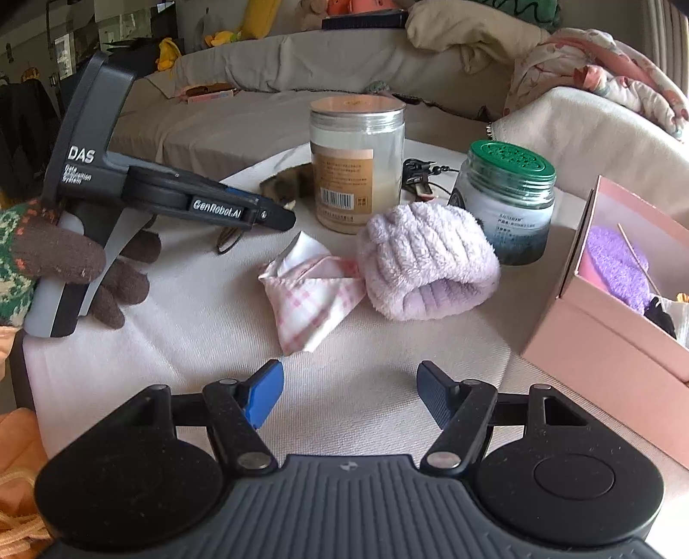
[request] What distance is the green-lidded jar seen at (506, 202) from the camera at (mm)? Digits only.
[reply] 183
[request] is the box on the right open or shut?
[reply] Open, with items inside
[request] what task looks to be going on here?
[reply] Someone seems to be using hand-held grippers to pick up or tidy small items on a pale surface.
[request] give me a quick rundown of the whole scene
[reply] A pale fabric-covered surface holds two jars, a fluffy lilac band, a pink checked cloth and a pink box with small items in it. A gloved hand holds a black and grey gripper on the left, and the camera's own black gripper jaws are at the bottom. Behind is a covered sofa with blankets and other household items on it.
